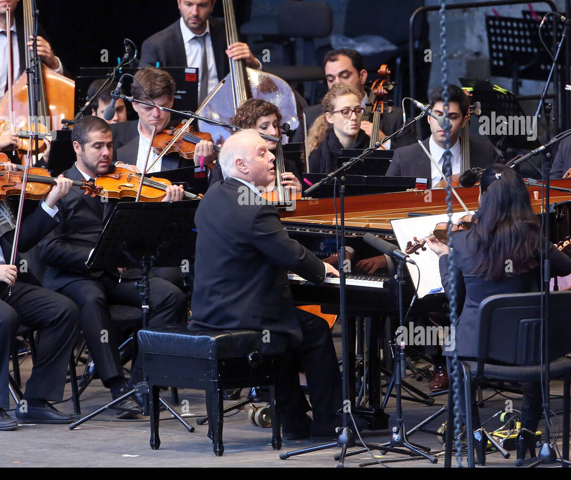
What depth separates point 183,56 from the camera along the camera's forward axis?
13.3 m

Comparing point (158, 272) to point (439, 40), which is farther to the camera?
point (439, 40)

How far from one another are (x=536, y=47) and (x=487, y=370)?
8588 mm

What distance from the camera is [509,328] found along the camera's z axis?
7842 mm

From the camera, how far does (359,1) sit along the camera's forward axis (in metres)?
18.3

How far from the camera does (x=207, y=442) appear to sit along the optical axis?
30.9ft

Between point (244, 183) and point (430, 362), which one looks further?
point (430, 362)

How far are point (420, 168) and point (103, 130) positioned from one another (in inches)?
71.3

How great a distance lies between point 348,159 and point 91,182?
50.1 inches

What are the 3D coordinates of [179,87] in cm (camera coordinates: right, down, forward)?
(-59, -85, 1220)

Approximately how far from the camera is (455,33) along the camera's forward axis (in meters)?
20.3

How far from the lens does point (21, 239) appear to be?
10.5 meters

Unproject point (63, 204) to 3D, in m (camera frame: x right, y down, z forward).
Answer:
(-1.10, -0.18, 10.87)

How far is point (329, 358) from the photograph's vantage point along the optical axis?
30.6 ft

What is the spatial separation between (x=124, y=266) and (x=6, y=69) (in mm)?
3109

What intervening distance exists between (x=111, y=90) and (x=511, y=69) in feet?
15.5

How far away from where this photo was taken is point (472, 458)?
792 cm

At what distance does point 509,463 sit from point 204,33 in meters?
5.37

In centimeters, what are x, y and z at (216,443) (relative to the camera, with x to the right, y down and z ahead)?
(-28, 82, 883)

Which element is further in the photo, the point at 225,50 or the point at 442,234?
the point at 225,50

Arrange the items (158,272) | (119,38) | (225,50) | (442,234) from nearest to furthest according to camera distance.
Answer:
(442,234), (158,272), (225,50), (119,38)

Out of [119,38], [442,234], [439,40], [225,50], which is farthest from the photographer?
[439,40]

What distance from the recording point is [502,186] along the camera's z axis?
819 cm
